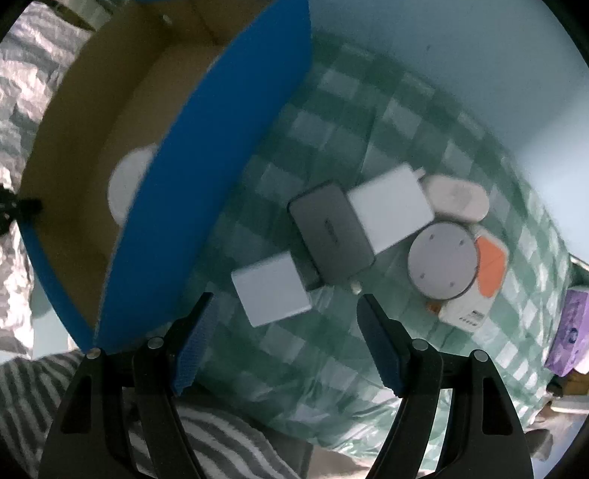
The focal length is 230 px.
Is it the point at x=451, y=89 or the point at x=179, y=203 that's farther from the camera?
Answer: Looks like the point at x=451, y=89.
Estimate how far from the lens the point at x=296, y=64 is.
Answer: The point at x=296, y=64 sits about 15.9 cm away.
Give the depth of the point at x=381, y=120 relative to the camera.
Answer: Around 18.5 cm.
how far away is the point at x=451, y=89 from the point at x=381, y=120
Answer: I'd say 9.4 cm.
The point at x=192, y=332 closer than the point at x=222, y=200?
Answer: Yes.
